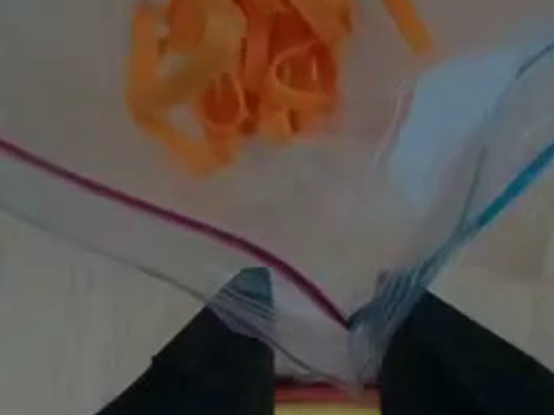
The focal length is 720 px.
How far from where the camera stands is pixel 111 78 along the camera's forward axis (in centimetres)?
22.3

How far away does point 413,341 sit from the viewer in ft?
0.25

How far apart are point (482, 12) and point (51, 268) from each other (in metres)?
0.16

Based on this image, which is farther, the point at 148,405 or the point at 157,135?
the point at 157,135

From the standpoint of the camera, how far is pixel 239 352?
0.242 ft

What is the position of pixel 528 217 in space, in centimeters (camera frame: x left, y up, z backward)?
(-7.8, -0.3, -22.6)

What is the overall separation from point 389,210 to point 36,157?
114mm

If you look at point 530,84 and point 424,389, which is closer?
point 424,389

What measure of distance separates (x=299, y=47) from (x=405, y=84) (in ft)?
0.12

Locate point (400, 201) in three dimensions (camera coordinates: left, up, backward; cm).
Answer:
(-3.9, 0.2, -22.7)

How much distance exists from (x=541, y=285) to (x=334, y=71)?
9.3cm

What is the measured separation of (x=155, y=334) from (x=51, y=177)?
0.06 m

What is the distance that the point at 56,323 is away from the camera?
23.0 centimetres

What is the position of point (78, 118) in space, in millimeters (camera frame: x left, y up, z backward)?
(64, 29, -224)

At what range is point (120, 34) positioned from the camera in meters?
0.22

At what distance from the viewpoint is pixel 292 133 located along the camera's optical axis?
22.2cm

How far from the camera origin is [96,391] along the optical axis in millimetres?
231

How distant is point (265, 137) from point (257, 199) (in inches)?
0.81

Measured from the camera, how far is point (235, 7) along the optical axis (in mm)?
201

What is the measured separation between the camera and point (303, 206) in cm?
22.7

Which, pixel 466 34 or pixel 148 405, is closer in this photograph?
pixel 148 405
